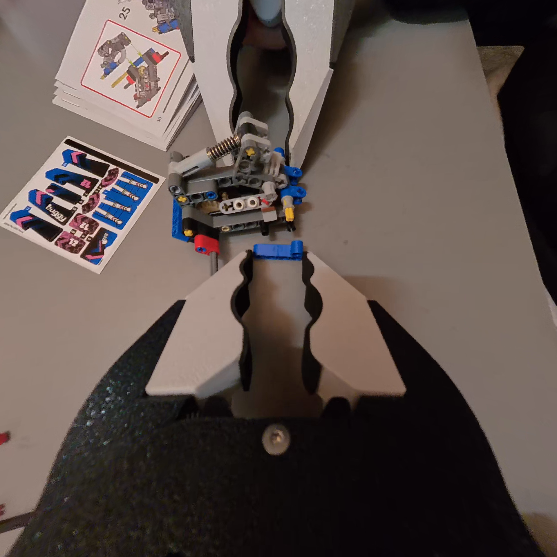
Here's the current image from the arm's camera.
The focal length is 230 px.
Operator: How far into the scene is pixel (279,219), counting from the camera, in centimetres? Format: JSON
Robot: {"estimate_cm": 14.4}
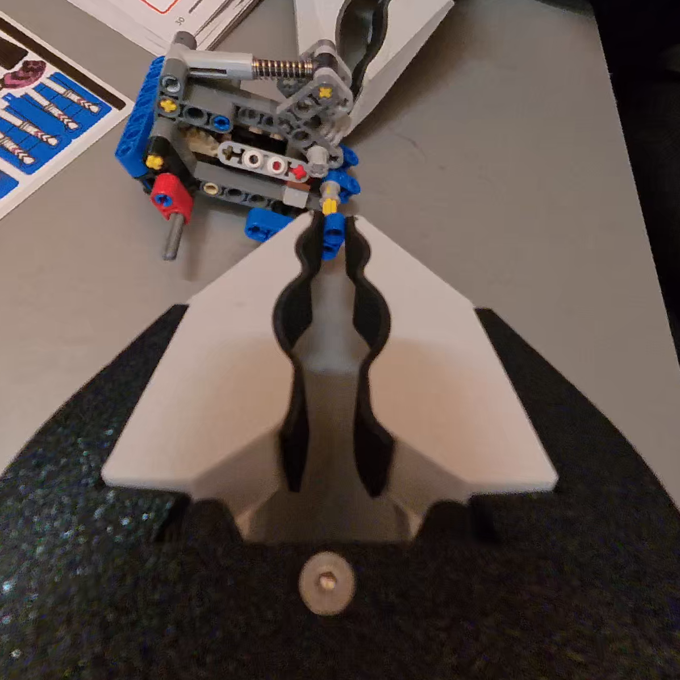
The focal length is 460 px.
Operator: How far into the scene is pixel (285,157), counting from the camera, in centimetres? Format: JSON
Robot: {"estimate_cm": 14.5}
